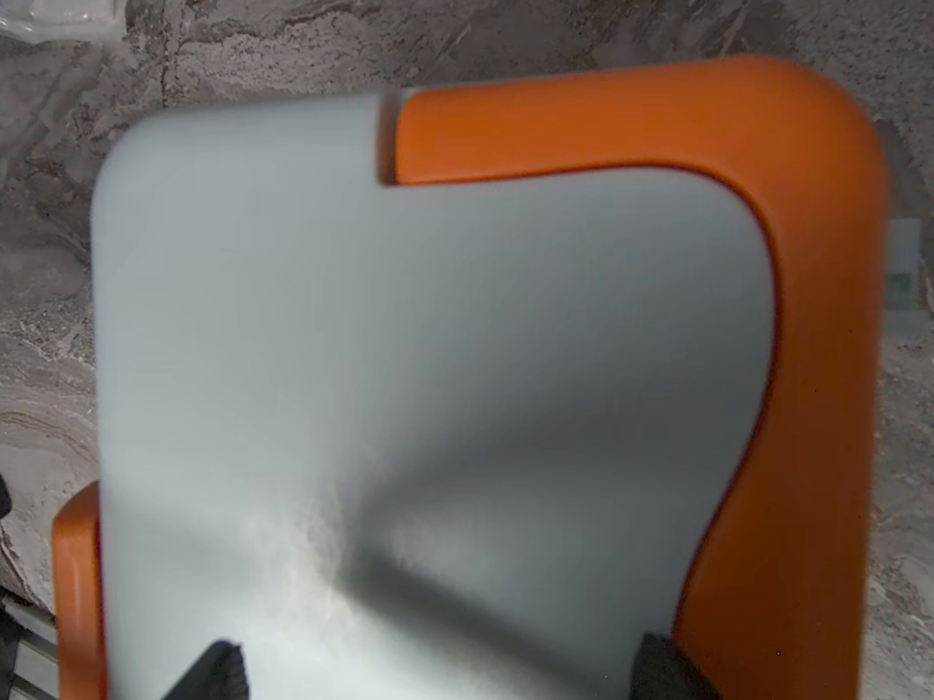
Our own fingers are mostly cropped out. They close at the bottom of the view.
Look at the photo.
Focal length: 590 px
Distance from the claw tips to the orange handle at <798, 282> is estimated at 7.8 cm.
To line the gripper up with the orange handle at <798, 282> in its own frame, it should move 5.0 cm right and 5.7 cm up.
